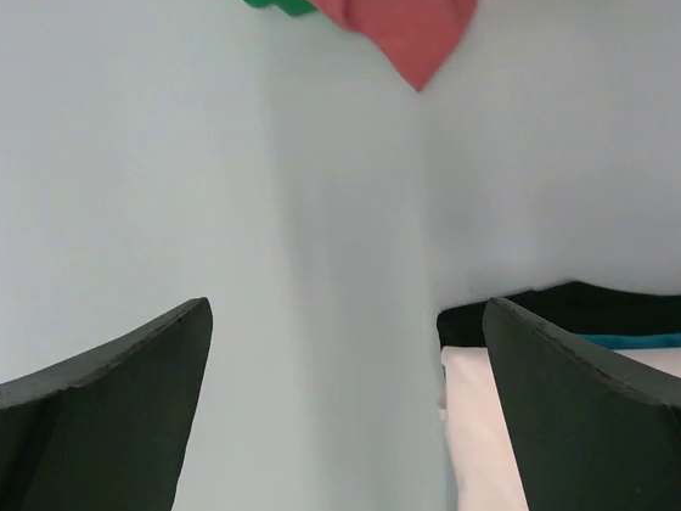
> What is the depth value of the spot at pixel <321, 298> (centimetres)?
37.9 cm
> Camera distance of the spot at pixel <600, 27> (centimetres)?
32.1 cm
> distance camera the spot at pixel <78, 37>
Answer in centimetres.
47.0 cm
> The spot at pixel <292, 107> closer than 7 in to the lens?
No
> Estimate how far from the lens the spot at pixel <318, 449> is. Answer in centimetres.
37.7 cm
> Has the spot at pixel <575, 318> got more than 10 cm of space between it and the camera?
Yes
